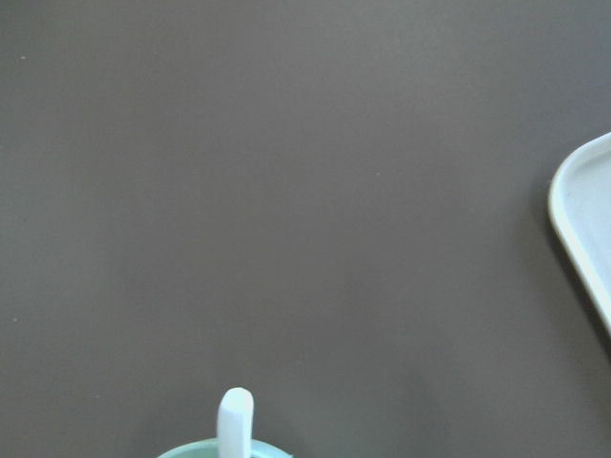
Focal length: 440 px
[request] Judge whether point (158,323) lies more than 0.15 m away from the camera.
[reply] yes
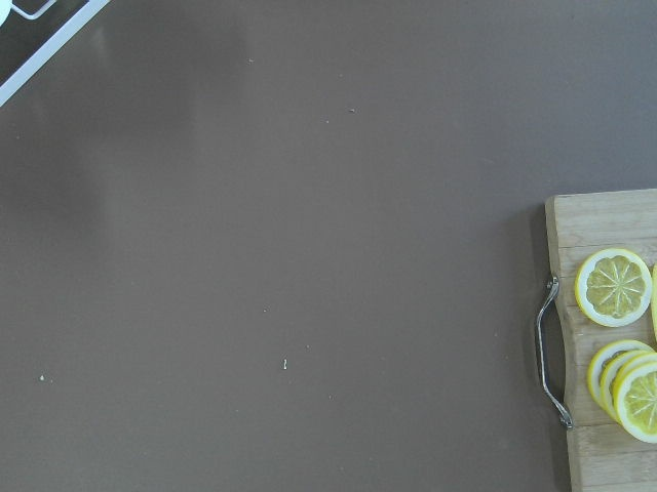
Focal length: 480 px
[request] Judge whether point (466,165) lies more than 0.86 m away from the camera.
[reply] no
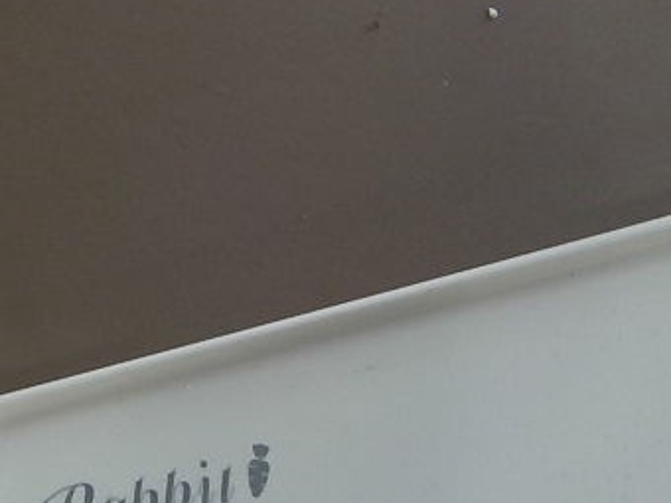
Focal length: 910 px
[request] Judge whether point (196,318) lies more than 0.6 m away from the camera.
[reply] no
